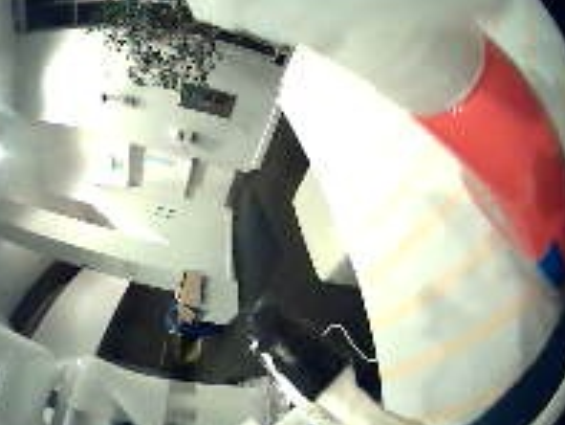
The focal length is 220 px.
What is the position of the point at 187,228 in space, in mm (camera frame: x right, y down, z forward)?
(-1562, 263, 3410)

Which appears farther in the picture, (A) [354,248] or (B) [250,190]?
(B) [250,190]

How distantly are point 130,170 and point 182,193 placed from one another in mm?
1024

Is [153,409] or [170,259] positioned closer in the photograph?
[153,409]

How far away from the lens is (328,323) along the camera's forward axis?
117.3 centimetres

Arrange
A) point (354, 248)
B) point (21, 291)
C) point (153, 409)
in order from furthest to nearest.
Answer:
1. point (21, 291)
2. point (354, 248)
3. point (153, 409)

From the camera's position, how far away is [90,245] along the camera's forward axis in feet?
7.186

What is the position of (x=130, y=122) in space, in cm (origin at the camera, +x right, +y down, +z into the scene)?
(-202.4, -132.8, 241.6)

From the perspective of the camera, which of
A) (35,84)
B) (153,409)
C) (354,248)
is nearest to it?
(153,409)

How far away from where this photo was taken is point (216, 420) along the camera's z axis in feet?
0.738

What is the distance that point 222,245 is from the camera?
348.2 centimetres

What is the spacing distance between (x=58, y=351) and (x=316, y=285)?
4.381 m

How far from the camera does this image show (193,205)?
12.587ft

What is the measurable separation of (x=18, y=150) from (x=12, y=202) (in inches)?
37.67

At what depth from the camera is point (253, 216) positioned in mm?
3013

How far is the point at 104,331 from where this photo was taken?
2.781 m

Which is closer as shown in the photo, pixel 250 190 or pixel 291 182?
pixel 291 182

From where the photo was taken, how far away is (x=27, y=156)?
2.059 meters

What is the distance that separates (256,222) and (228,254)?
0.920 m

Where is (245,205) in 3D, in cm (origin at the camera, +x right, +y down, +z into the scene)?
(-58.6, -11.8, 349.4)

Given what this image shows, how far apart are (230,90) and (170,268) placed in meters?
2.549

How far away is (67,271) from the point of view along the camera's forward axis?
318.4cm

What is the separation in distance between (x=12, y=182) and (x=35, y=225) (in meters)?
1.256
